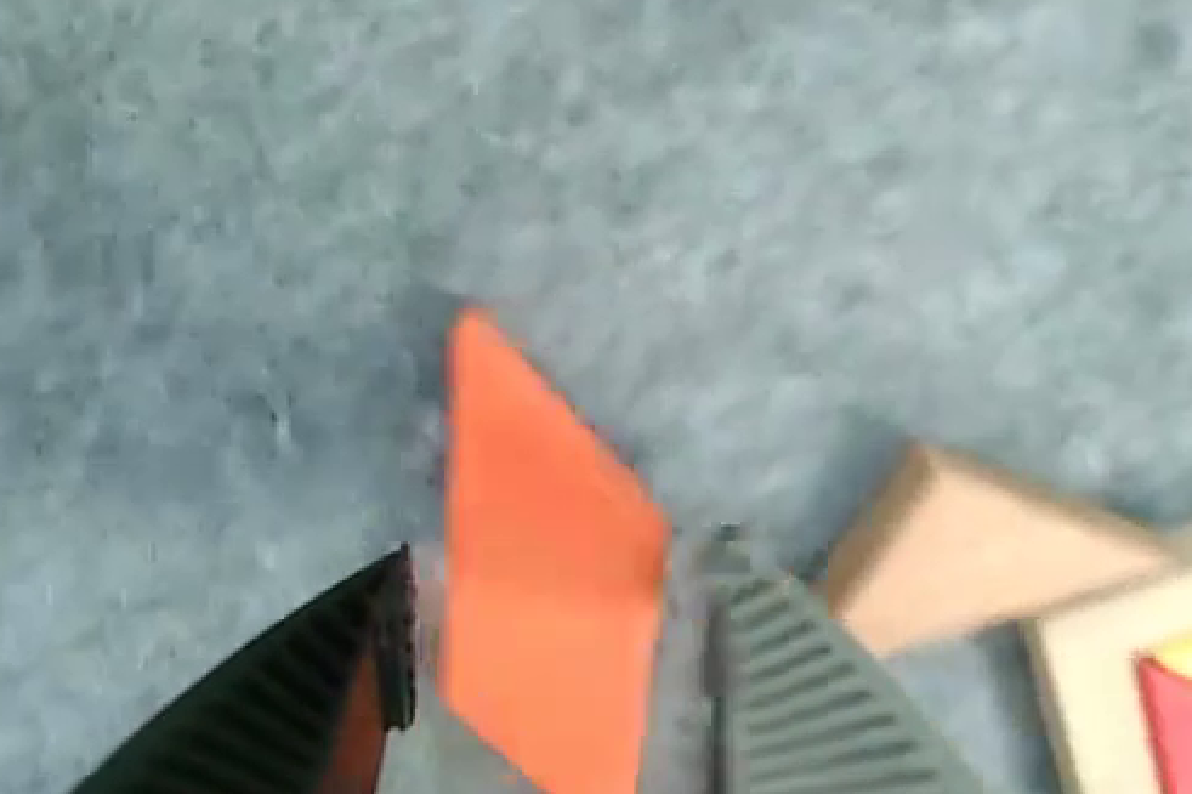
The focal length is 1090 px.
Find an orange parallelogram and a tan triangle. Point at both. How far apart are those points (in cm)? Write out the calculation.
Orange parallelogram: pixel (540, 571), depth: about 12.8 cm
Tan triangle: pixel (965, 547), depth: about 12.4 cm
Difference in the image plane: about 4.8 cm
Depth difference = 12.8 - 12.4 = 0.4 cm
Distance = sqrt(difference in the image plane^2 + depth difference^2) = sqrt(4.8^2 + 0.4^2) = 4.8 cm
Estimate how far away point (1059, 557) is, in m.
0.125
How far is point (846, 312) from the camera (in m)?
0.120
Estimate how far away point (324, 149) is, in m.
0.112
